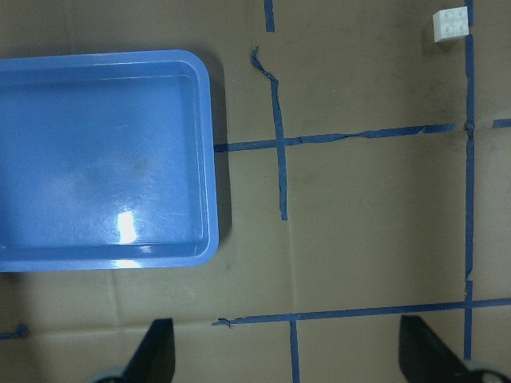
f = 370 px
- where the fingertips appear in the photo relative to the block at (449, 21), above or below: below
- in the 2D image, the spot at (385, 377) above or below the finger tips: below
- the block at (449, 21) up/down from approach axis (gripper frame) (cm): 22.2 up
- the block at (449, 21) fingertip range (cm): 42.3
